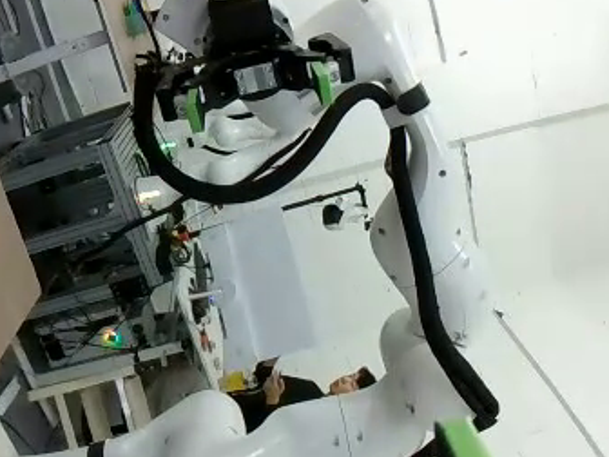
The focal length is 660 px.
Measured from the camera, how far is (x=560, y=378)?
11.105 feet

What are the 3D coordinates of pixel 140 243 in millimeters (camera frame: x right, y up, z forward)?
(-619, -55, 2433)

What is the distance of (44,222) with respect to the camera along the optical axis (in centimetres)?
240.1

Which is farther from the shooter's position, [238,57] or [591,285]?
[591,285]

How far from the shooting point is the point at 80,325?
251.8 centimetres

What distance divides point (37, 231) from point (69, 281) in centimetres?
27.1

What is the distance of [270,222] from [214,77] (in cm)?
186.4

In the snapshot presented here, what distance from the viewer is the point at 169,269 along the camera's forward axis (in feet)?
8.31

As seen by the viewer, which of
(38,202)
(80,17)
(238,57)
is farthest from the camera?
(80,17)

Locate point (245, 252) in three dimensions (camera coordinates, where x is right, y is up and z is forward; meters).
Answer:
(-0.218, -0.090, 2.441)

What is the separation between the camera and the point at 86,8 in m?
3.49

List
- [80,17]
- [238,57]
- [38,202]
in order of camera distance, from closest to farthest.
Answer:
[238,57] < [38,202] < [80,17]

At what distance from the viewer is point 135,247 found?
2444 millimetres

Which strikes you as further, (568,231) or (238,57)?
(568,231)

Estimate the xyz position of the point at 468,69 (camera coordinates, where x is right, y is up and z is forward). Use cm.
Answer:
(99.7, 95.5, 381.6)

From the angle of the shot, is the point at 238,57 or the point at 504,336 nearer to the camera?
the point at 238,57

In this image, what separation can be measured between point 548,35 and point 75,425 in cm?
341.6

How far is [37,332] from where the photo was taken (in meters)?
2.51

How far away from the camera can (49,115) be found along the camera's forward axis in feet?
11.16

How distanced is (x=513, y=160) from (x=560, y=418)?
5.399ft

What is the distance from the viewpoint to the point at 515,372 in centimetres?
354.1

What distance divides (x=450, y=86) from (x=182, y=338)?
7.502 feet

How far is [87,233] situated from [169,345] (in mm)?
560
